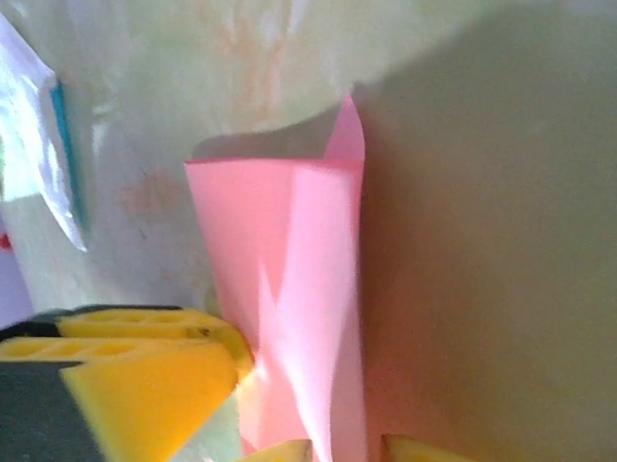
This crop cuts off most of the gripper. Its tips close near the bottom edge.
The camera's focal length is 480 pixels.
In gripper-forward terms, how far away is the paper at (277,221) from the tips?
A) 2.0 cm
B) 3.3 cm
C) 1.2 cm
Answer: B
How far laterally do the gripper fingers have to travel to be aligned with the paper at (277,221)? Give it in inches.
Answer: left by 0.6 in
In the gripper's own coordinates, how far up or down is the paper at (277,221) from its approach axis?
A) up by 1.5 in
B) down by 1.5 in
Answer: A
